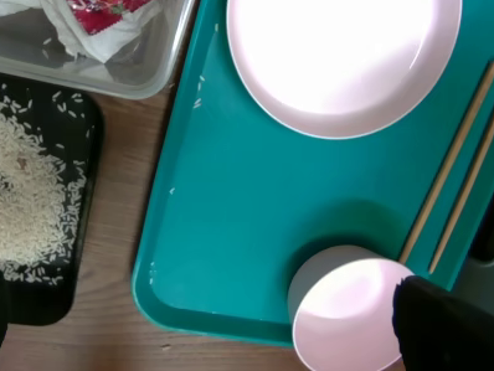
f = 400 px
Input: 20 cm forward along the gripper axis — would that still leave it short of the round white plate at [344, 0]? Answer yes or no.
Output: Yes.
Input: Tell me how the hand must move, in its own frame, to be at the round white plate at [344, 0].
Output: It's 11.2 cm right, 3.8 cm up and 26.7 cm forward in the gripper's frame.
